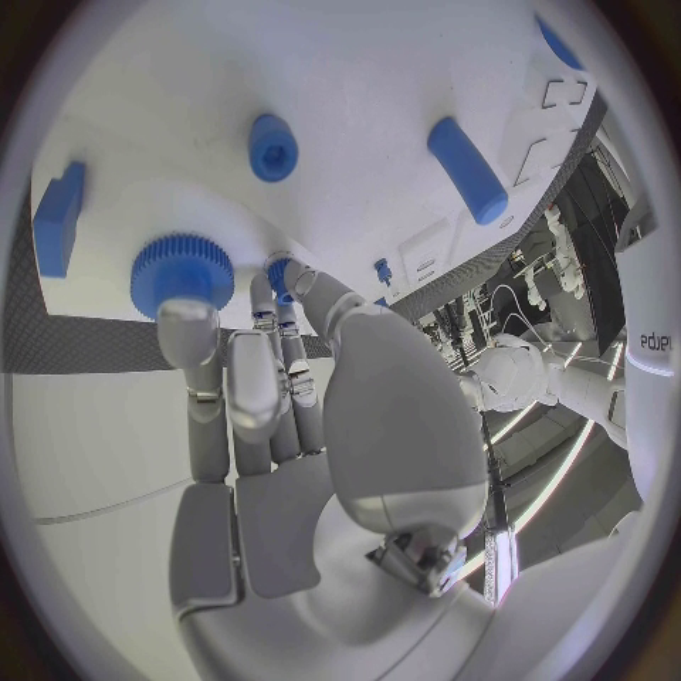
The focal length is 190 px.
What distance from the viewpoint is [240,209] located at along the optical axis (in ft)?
0.250

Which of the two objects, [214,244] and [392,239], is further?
[392,239]

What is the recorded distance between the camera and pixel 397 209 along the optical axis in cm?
10.7

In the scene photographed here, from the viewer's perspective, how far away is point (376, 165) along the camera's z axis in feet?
0.240

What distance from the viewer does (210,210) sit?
69 mm

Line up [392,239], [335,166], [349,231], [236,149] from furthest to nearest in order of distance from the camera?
1. [392,239]
2. [349,231]
3. [335,166]
4. [236,149]

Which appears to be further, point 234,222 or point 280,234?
point 280,234

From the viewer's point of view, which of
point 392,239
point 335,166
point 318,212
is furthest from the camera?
point 392,239

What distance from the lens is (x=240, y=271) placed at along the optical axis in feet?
0.379

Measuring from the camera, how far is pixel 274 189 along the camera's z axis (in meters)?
0.066

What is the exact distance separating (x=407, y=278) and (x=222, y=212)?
211 millimetres

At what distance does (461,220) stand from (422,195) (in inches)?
3.44

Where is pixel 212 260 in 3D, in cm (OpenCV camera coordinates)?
(-6.2, -3.2, 8.3)

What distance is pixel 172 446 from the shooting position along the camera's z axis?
598 millimetres

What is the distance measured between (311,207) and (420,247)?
123mm

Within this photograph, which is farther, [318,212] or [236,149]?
[318,212]

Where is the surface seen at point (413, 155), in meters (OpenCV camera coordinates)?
(0.038, -0.070, 0.070)

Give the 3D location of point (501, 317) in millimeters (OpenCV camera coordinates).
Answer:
(2374, -253, 2090)

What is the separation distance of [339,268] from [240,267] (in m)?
0.080

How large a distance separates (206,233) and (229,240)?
0.044ft

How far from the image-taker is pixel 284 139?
0.037 meters

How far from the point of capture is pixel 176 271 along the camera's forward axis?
73 millimetres

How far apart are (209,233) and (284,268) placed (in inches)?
1.86
